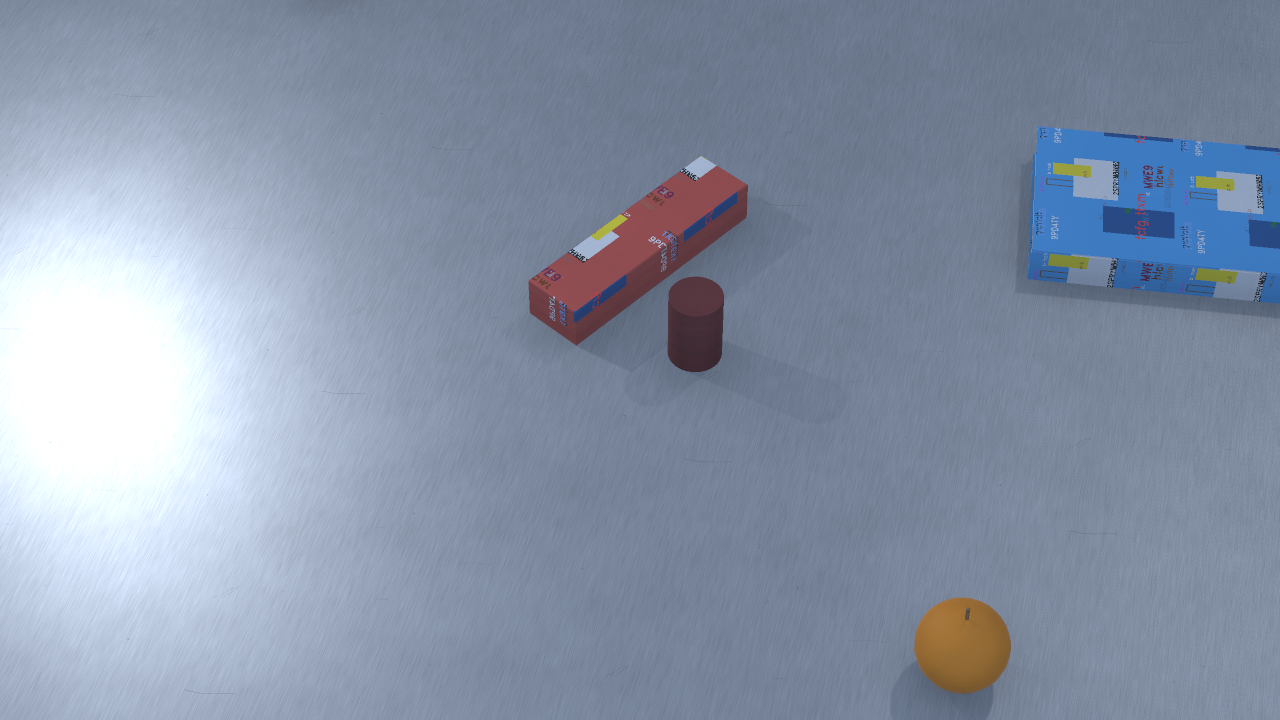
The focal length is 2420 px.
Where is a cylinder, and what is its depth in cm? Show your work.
Position in the image: (695, 324)
Endpoints: (696, 277), (696, 371)
Apparent size = 371 − 277 = 94 px
Physical size ≈ 6.8 cm
Depth = focal length × physical size ÷ apparent size = 2420 × 6.8 ÷ 94 = 175.1 cm
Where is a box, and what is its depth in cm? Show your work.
Position in the image: (637, 250)
Endpoints: (616, 218), (662, 280)
Apparent size = √((662 − 616)² + (280 − 218)²) = 77 px
Physical size ≈ 5.7 cm
Depth = focal length × physical size ÷ apparent size = 2420 × 5.7 ÷ 77 = 179.1 cm
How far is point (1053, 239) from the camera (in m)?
1.781
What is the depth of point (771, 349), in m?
1.745
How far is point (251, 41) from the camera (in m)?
1.981
